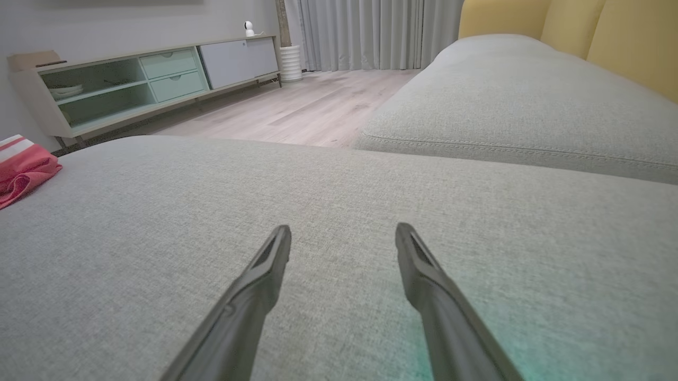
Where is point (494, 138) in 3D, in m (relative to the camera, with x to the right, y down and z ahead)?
(0.218, -0.103, 0.363)

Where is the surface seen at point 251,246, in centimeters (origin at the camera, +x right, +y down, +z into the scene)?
(-4.9, 1.9, 14.5)

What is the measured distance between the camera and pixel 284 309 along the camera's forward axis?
0.109 meters

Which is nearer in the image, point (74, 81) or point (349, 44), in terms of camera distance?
point (74, 81)

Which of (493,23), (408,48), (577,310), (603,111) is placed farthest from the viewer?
(408,48)

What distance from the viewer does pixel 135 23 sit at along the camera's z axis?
1808 millimetres

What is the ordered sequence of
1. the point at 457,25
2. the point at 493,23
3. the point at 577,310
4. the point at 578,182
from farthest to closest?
1. the point at 457,25
2. the point at 493,23
3. the point at 578,182
4. the point at 577,310

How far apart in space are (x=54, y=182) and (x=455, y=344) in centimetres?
40.2

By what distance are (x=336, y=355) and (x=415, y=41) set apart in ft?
11.983

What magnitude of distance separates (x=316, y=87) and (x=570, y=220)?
287.0 centimetres

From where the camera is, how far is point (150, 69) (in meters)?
1.672

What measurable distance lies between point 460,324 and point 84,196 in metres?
0.311

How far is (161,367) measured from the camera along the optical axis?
95mm

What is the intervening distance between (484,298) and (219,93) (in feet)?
9.813

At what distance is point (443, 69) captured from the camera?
0.722 metres

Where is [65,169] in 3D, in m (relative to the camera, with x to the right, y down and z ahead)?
(-0.337, -0.052, 0.307)

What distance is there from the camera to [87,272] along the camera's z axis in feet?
0.463

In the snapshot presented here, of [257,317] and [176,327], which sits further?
[176,327]

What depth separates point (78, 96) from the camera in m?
1.420

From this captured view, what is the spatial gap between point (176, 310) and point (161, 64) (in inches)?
87.56

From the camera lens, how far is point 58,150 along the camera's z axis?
156.7 cm

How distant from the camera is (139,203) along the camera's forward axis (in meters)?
0.201

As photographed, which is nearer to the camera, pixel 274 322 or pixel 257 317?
pixel 257 317
